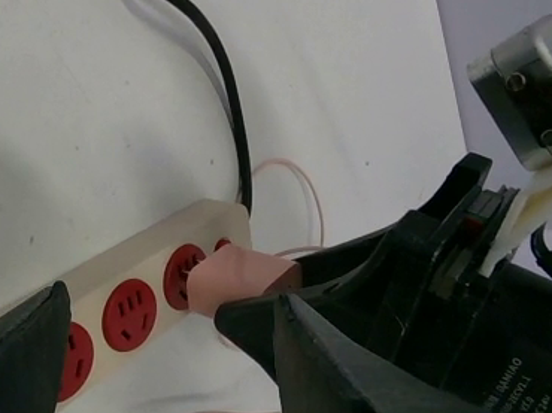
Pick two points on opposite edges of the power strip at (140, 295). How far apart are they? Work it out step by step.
Actual size ≈ 5.3 cm
Edges: (108, 250), (166, 330)
Size in the image = √((166 - 108)² + (330 - 250)²) = 99 px
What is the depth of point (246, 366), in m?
0.440
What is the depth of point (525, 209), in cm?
18.7
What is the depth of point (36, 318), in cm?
12.0
